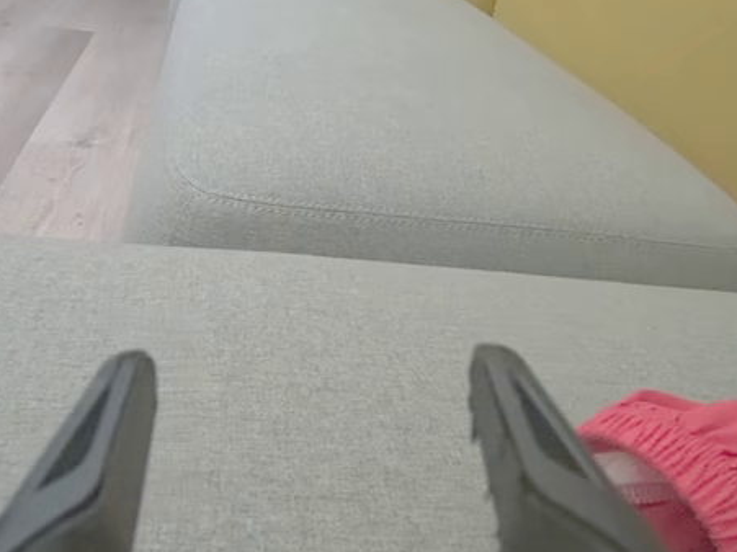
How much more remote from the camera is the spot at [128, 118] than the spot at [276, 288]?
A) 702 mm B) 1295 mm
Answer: B) 1295 mm
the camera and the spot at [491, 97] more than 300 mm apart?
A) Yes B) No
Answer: A) Yes
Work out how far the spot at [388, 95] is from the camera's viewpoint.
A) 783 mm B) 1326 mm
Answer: A) 783 mm
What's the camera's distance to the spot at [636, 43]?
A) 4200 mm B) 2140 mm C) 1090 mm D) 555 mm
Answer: C) 1090 mm
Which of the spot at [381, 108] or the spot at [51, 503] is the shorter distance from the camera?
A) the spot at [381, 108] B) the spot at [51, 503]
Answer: B) the spot at [51, 503]
